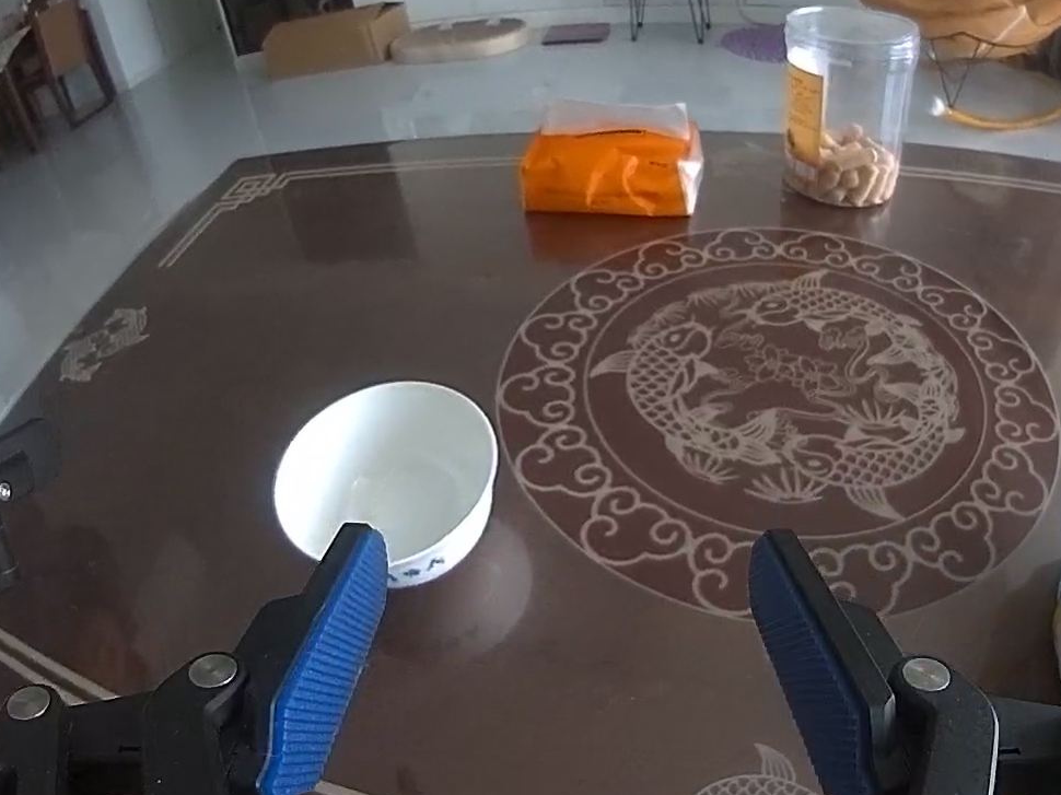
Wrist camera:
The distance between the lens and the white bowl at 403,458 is 14 inches.
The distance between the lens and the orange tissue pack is 21 inches.
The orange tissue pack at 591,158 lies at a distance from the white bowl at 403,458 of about 12 inches.
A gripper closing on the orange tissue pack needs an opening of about 4 inches.
